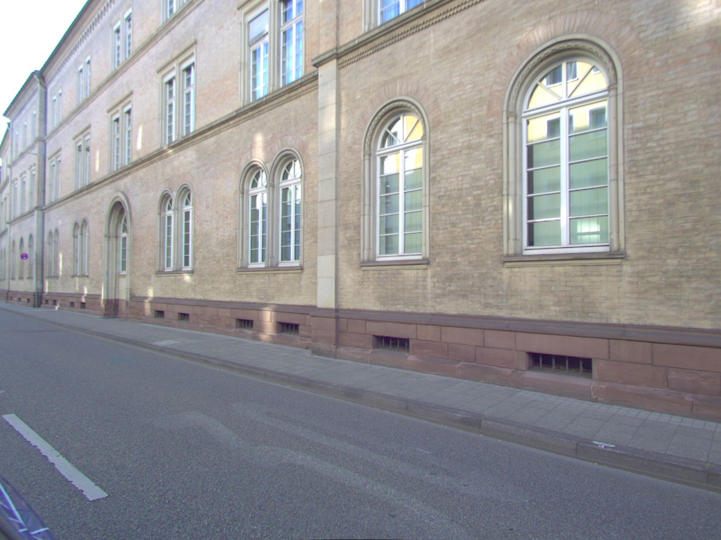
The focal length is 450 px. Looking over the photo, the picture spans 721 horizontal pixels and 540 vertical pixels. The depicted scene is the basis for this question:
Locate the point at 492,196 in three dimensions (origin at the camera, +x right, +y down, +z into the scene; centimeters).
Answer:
(194, -105, 664)

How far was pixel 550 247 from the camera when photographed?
20.5 feet

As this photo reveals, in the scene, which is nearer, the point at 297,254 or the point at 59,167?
the point at 297,254

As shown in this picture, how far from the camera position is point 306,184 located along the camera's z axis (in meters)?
10.1

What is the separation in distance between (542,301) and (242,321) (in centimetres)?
816

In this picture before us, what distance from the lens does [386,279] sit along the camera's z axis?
797cm

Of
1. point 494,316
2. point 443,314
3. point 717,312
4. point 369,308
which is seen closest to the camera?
point 717,312

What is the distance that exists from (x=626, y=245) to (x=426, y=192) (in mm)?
3673

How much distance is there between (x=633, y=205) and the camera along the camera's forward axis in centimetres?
538

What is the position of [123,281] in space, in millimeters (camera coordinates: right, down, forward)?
(-10102, 456, 19149)

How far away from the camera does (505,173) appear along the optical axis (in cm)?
649

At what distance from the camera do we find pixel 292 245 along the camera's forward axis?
35.2 ft

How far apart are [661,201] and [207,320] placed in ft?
36.9

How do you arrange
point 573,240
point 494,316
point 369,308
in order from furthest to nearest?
1. point 369,308
2. point 494,316
3. point 573,240

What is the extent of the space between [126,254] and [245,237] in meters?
9.88

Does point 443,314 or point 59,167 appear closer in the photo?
point 443,314

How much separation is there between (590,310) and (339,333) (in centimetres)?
451

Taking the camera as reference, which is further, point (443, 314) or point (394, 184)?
point (394, 184)

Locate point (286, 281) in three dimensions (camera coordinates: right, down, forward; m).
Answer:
(-1.74, 0.26, 10.54)

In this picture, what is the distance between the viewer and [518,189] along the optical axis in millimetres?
6409

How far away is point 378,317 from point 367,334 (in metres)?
0.46

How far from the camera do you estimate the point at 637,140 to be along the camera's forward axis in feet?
17.7

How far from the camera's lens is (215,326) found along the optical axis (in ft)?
41.4
